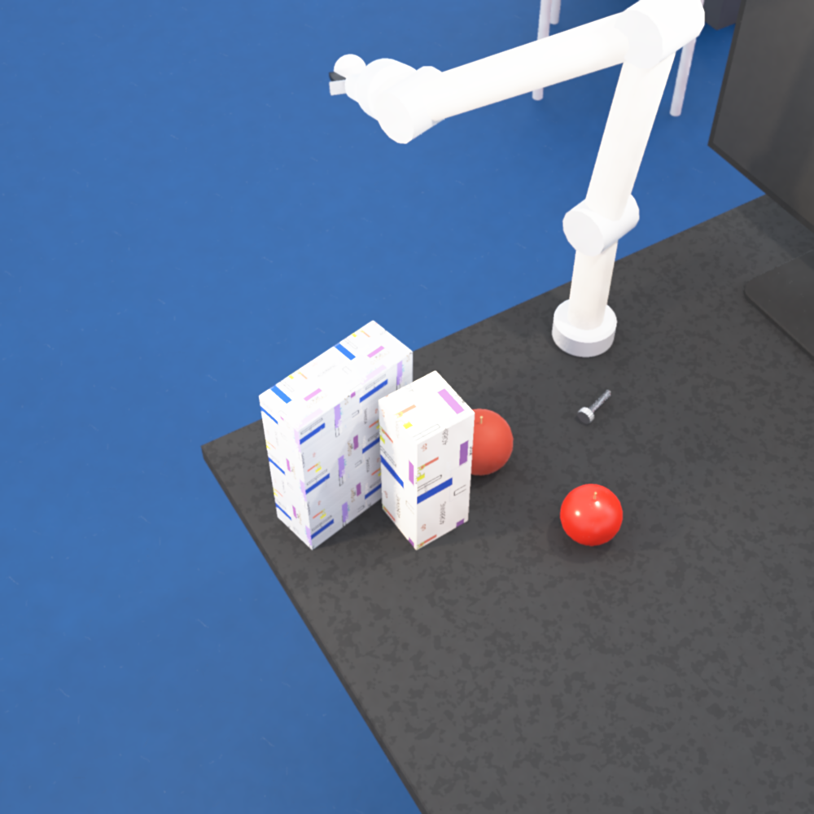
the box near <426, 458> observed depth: 122cm
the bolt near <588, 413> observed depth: 144cm
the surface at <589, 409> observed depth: 145cm
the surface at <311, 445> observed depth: 121cm
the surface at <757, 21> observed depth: 147cm
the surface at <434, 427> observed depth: 120cm
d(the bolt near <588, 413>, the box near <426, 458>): 30cm
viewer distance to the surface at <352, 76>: 145cm
